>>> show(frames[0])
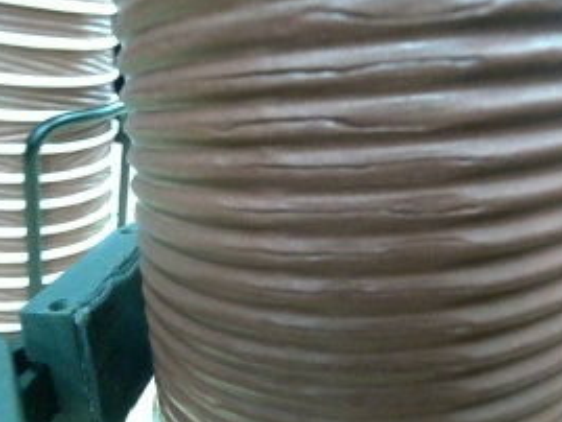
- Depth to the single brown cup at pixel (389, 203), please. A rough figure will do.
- ~0.05 metres
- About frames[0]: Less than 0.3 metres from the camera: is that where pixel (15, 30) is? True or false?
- true
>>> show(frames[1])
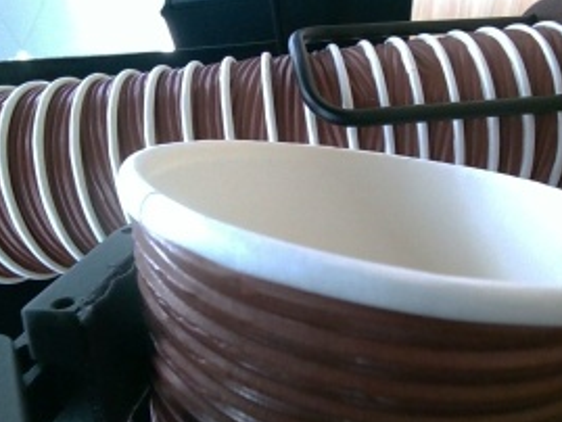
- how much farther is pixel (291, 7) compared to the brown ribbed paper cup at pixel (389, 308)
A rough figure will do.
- ~1.38 metres
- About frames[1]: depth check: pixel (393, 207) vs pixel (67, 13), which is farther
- pixel (67, 13)
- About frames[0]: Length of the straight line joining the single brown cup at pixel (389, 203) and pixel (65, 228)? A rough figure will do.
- ~0.22 metres
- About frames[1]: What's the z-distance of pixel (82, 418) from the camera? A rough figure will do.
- ~0.07 metres
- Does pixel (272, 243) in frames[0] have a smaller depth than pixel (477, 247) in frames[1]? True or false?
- true
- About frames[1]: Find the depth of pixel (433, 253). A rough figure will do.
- ~0.11 metres
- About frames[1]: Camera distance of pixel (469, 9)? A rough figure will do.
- ~0.31 metres
